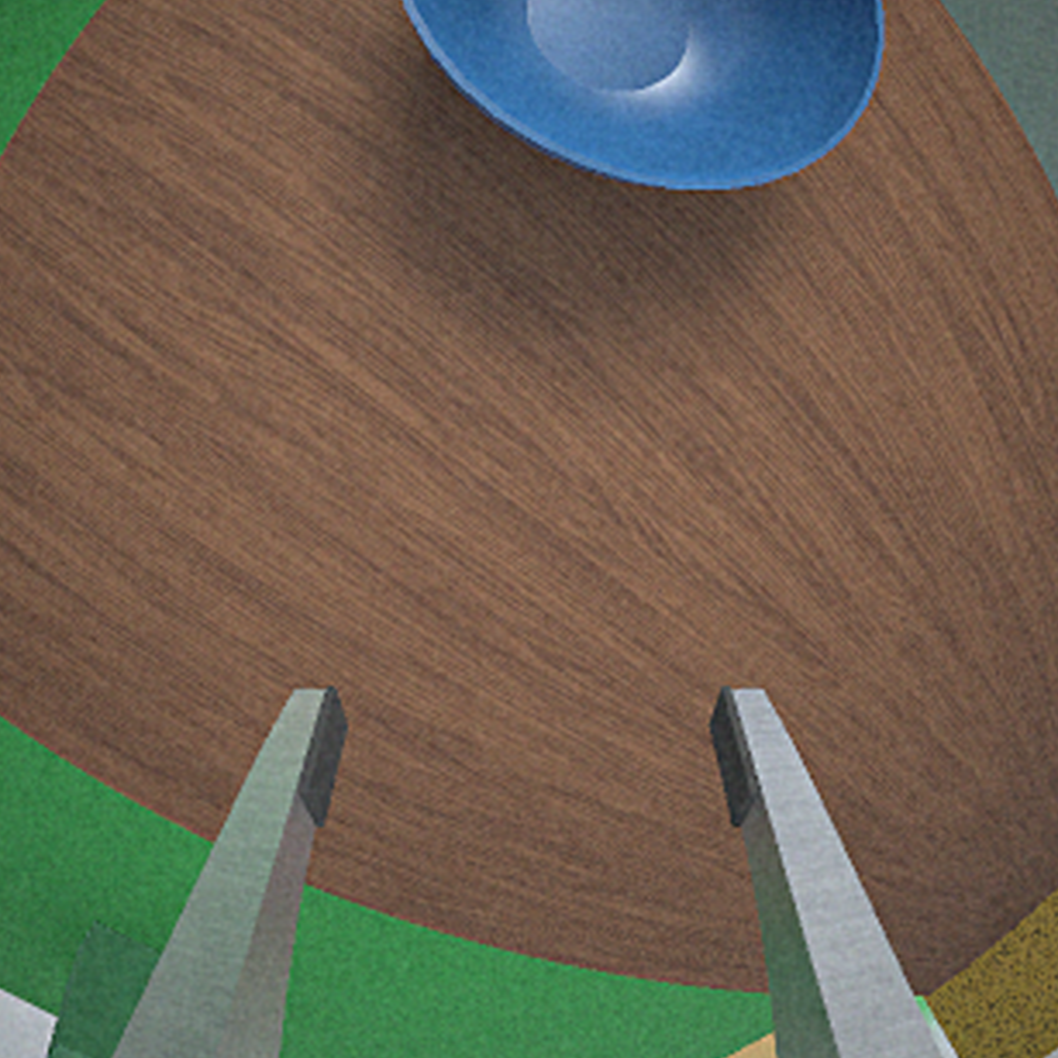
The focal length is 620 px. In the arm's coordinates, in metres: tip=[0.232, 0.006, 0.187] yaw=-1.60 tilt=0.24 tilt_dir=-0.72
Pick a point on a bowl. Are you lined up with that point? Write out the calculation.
Bowl: at (646, 15)
Going straight down, the gripper lands at: (471, 473)
Gap right in the picture ≈ 0.079 m
Gap up in the picture ≈ 0.215 m
Picture right, in the arm's axes = (cos(yaw), sin(yaw)) = (cos(-1.60), sin(-1.60)) = (-0.029, -1.000)
Picture up, in the arm's axes = (-sin(yaw), cos(yaw)) = (1.000, -0.029)
Move = gap right × picture right + gap up × picture up = 0.079 × (-0.029, -1.000) + 0.215 × (1.000, -0.029) = (0.213, -0.085) m
Target = tip + move = (0.232, 0.006) + (0.213, -0.085) = (0.445, -0.079) m
Distance to move = √(0.213² + (-0.085)²) = 0.229 m
Lined up (within 0.02 m)? 0.229 ≥ 0.02, so no
